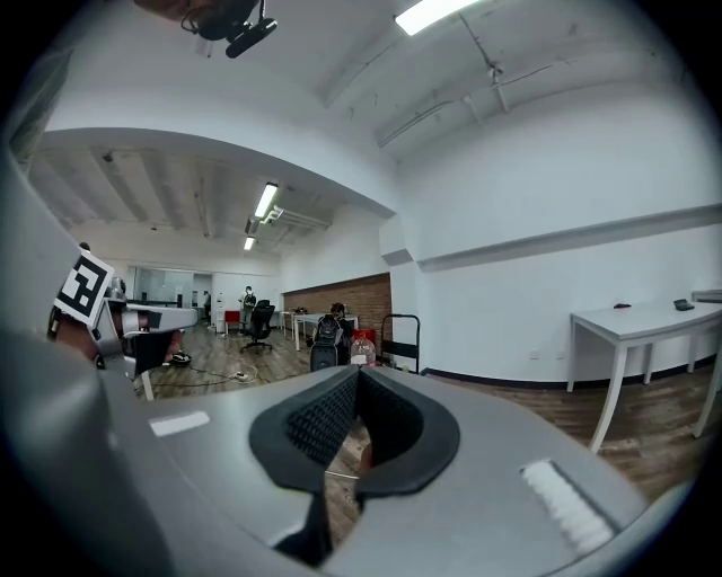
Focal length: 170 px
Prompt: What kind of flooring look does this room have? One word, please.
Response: Wood

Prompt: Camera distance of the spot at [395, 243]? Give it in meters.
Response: 4.37 m

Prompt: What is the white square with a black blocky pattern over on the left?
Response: It is a printed fiducial marker, the kind used for tracking position.

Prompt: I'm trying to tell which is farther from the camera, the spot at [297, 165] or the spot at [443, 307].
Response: the spot at [443, 307]

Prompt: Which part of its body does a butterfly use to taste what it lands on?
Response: Its feet

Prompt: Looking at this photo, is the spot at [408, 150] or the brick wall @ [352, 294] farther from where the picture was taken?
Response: the brick wall @ [352, 294]

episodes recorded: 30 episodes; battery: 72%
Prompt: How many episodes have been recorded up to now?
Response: 30 episodes have been recorded.

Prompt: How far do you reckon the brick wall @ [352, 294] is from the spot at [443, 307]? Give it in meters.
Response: 3.47 m

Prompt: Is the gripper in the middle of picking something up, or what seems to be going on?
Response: No clear task; the gripper looks empty

